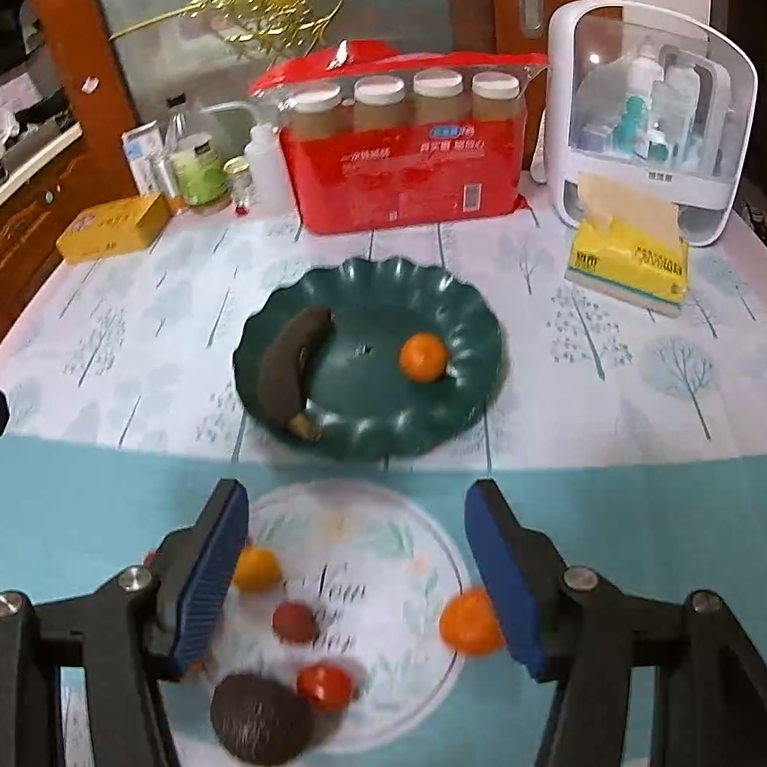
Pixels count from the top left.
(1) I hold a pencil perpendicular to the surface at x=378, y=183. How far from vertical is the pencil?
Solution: roughly 82 deg
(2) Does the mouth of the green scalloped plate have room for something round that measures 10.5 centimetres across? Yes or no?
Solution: yes
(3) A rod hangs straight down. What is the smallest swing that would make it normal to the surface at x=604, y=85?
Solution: roughly 84 deg
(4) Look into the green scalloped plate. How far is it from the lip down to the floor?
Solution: roughly 1.8 centimetres
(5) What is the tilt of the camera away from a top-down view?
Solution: roughly 39 deg
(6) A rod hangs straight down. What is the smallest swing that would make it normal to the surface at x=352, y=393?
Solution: roughly 1 deg
